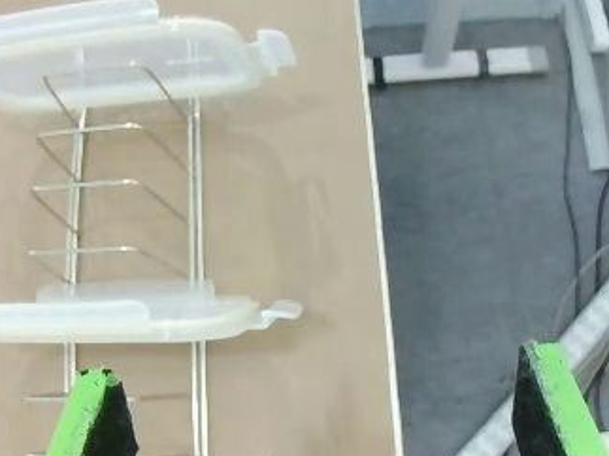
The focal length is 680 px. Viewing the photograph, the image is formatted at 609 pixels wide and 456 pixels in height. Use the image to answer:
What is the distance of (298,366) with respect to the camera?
432mm

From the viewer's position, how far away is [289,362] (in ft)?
1.421

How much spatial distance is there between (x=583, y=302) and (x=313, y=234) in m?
1.035

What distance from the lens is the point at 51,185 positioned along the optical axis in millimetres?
482

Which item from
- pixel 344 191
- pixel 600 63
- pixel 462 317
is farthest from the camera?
pixel 600 63

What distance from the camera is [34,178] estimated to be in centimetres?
48.5

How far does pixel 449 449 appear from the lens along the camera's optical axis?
127.2 centimetres

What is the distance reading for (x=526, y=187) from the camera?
1383 mm

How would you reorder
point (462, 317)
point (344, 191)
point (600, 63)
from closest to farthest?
point (344, 191), point (462, 317), point (600, 63)

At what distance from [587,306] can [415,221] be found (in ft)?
1.294

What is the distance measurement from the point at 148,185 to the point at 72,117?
0.284ft

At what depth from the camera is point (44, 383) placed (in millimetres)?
444

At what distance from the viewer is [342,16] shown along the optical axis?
0.494m

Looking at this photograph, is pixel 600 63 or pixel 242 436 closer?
pixel 242 436

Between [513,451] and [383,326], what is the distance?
96.3 cm

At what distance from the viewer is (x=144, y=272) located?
0.457 metres

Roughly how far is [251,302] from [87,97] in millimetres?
175

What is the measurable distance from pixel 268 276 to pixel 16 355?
0.190 m

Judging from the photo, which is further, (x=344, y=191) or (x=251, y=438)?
(x=344, y=191)

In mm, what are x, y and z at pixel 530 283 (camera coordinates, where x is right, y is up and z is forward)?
(457, -114, 1332)

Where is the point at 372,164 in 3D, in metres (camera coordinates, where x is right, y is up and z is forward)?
(0.046, 0.043, 0.462)

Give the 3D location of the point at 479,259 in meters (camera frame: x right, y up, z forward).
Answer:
(0.354, -0.063, 1.355)

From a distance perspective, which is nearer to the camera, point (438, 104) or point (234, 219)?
point (234, 219)
